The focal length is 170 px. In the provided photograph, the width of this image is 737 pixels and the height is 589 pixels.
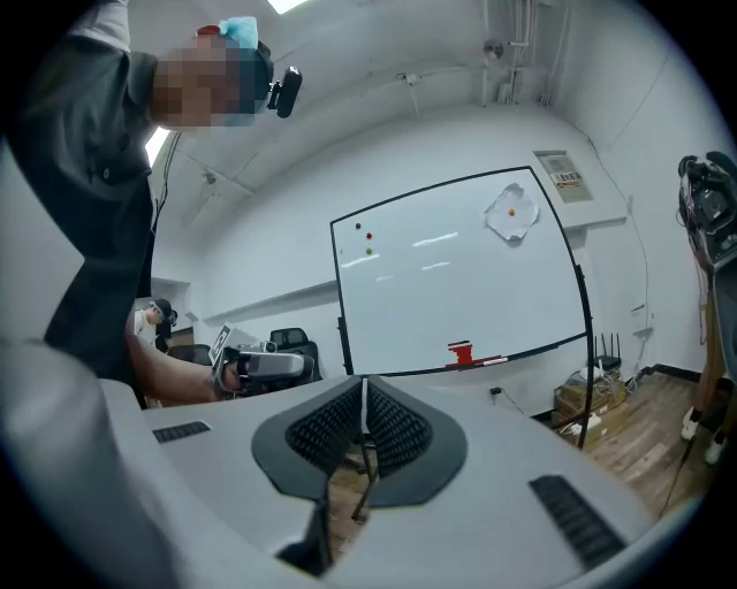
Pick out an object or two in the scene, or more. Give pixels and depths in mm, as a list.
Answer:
- board [462, 277]: 736 mm

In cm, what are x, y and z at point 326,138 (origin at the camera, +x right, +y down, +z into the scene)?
(-48.9, -174.9, 156.1)

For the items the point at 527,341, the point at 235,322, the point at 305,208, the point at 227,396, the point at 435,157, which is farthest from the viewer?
the point at 235,322

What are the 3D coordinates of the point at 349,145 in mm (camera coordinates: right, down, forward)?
(-224, -1641, 1592)

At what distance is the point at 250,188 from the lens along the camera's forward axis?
6.420ft

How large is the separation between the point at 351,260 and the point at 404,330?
1.526ft

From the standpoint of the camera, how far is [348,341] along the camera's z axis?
90.3 centimetres

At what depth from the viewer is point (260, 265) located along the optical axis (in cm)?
184.3

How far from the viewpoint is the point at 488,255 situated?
2.293ft

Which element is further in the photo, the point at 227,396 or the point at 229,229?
the point at 229,229

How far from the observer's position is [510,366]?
1025 mm

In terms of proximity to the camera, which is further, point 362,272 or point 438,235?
point 362,272

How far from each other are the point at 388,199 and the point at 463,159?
3.223 ft

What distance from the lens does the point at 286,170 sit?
73.62 inches

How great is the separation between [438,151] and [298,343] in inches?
85.40

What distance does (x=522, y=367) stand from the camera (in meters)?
0.991

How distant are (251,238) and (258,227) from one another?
17.9 centimetres

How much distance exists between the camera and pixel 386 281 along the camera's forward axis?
0.863 m
